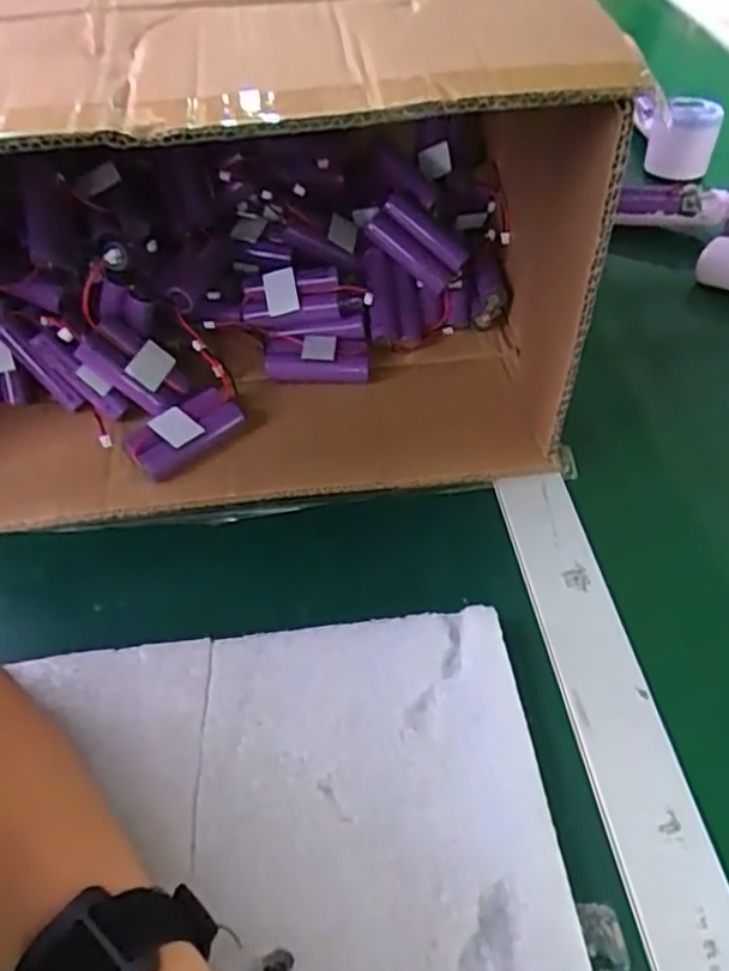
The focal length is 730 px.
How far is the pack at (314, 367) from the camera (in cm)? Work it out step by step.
Edge pixels: (264, 358), (369, 360)
True size ≈ 6.9 cm
Size in pixels = √((369 - 264)² + (360 - 358)²) = 105 px
Distance from the camera = focal length · true size / size in pixels = 730 · 6.9 / 105 = 48.0 cm
